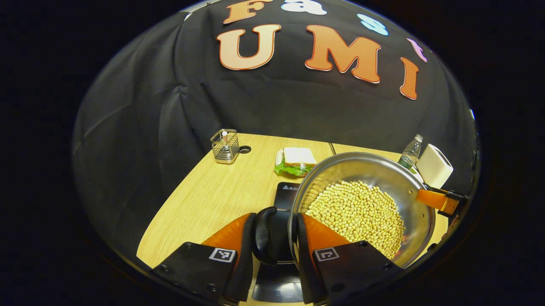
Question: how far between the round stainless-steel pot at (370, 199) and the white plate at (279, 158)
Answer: approx. 34.9 cm

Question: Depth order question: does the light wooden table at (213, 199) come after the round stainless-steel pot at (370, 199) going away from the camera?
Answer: yes

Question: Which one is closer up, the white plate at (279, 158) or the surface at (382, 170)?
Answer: the surface at (382, 170)

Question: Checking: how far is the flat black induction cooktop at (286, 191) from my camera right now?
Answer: approx. 31.6 cm

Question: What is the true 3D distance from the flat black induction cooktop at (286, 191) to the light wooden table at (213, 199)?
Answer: approx. 19.7 cm

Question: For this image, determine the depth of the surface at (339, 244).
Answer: approx. 7.0 cm

